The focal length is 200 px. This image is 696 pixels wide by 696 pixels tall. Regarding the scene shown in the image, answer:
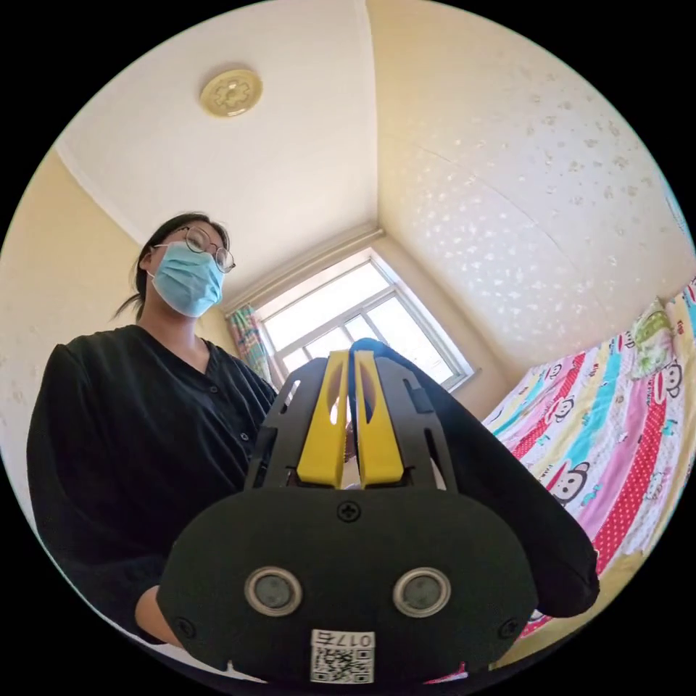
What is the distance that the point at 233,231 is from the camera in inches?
61.44

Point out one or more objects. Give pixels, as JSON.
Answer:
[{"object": "black pants", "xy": [507, 494]}, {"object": "window", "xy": [362, 312]}, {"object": "striped cartoon bedspread", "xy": [623, 450]}]
